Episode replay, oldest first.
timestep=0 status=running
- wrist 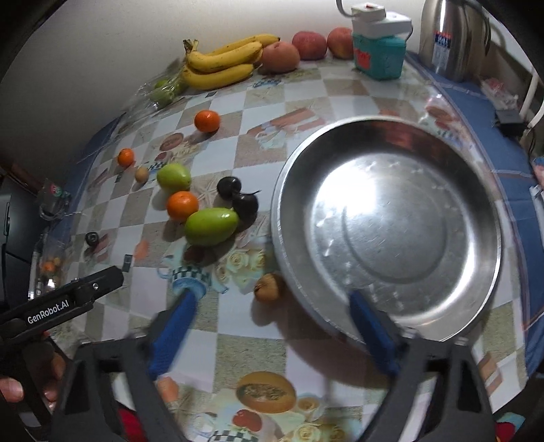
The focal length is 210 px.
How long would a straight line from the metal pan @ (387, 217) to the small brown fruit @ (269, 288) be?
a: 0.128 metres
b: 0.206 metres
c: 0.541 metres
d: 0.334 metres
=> a
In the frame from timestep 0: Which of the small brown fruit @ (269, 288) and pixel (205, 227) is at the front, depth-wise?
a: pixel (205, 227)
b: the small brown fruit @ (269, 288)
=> b
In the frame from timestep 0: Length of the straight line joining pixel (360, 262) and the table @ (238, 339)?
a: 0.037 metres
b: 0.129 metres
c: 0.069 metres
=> b
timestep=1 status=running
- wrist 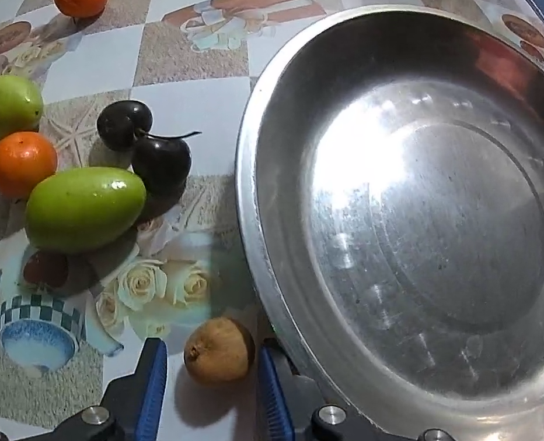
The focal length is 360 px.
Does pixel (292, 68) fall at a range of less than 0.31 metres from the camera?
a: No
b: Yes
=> b
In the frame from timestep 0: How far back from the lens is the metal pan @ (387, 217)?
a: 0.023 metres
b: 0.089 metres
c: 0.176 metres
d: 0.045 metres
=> c
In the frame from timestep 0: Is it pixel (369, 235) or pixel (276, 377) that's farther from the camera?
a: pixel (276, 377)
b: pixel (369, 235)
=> b
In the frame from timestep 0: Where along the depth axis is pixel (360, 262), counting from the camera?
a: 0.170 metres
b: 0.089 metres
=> a
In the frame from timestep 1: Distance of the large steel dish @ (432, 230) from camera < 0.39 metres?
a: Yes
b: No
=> a
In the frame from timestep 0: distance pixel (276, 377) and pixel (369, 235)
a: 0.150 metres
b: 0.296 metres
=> a
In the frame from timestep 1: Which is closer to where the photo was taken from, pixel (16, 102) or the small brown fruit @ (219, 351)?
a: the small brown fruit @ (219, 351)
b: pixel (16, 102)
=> a
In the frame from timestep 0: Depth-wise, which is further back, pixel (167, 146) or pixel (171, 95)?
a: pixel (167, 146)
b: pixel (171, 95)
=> b
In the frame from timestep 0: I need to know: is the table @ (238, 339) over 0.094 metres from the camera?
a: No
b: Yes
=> b
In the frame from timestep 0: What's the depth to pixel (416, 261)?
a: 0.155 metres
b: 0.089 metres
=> a
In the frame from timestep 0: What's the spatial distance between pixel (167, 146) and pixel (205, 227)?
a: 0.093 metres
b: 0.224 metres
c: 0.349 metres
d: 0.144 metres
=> b
